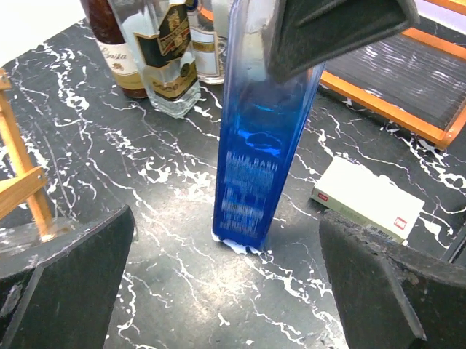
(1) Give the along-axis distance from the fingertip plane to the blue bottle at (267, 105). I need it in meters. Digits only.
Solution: 0.09
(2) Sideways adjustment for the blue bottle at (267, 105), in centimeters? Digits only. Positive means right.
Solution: +3
